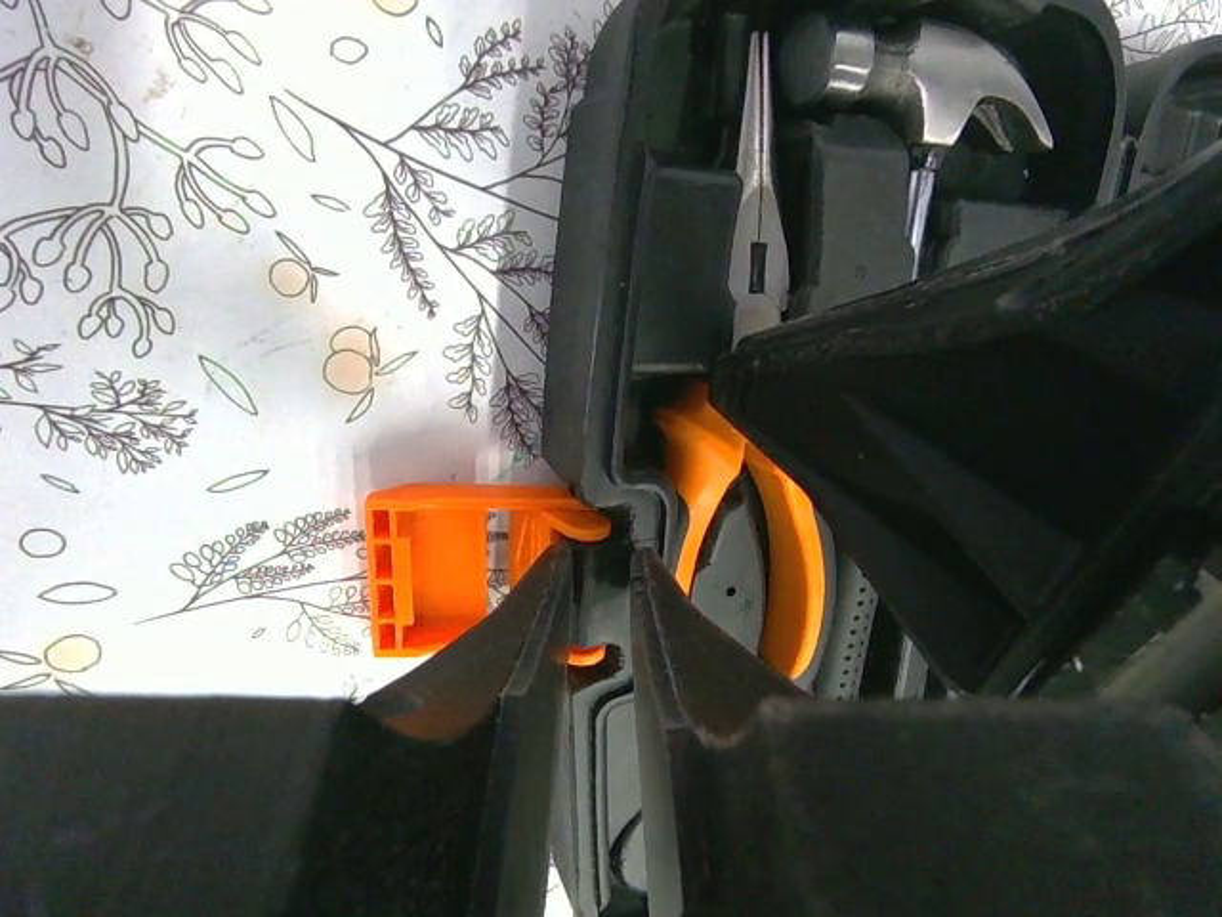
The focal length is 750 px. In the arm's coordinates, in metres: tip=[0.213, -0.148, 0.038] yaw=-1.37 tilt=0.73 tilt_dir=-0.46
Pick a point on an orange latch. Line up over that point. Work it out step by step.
Orange latch: at (430, 570)
Spot straight below the gripper: (596, 561)
Gap right in the image ≈ -0.027 m
Gap up in the image ≈ -0.007 m
Image right, in the arm's axes = (cos(yaw), sin(yaw)) = (cos(-1.37), sin(-1.37)) = (0.199, -0.980)
Image up, in the arm's axes = (-sin(yaw), cos(yaw)) = (0.980, 0.199)
Move = gap right × image right + gap up × image up = -0.027 × (0.199, -0.980) + (-0.007) × (0.980, 0.199) = (-0.012, 0.025) m
Goal = tip + move = (0.213, -0.148) + (-0.012, 0.025) = (0.201, -0.123) m
Length of the move = √((-0.012)² + 0.025²) = 0.028 m
Lined up to begin with (within 0.02 m)? 0.028 ≥ 0.02, so no
